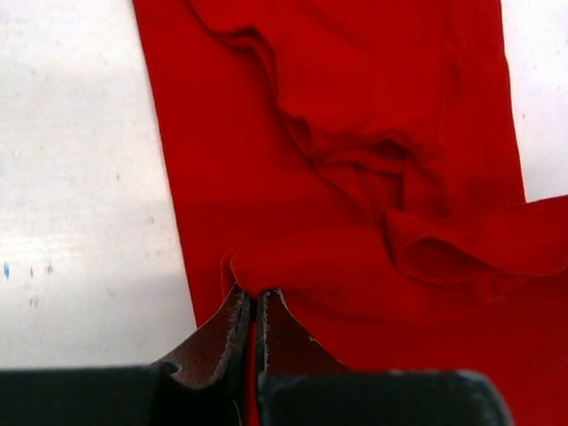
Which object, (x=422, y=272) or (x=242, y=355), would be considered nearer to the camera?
(x=242, y=355)

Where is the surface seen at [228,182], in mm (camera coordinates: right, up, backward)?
(-30, 16, -212)

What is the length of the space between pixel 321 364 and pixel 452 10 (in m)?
0.265

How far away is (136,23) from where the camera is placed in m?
0.217

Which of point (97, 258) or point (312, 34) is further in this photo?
point (312, 34)

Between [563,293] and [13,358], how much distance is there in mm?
283

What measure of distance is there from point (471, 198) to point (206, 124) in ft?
0.537

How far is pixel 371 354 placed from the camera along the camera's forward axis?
211mm

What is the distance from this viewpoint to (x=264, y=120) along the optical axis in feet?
0.721

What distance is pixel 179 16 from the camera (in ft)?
0.716

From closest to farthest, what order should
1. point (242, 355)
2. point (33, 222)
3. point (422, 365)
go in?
point (242, 355) → point (33, 222) → point (422, 365)

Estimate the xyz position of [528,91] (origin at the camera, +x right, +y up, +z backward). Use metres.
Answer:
(0.174, 0.086, -0.284)

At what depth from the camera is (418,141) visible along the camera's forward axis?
21.9 centimetres

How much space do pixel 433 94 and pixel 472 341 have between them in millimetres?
146

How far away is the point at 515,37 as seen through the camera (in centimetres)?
28.8

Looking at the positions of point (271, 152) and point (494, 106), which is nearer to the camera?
point (271, 152)

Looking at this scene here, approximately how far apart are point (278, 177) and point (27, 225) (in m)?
0.126

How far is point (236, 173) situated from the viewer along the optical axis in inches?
8.41

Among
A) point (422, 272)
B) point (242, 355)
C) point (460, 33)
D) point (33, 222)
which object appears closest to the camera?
point (242, 355)

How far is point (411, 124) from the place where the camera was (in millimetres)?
218

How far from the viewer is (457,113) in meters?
0.253

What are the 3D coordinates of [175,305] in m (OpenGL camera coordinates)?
(-0.054, -0.047, -0.200)
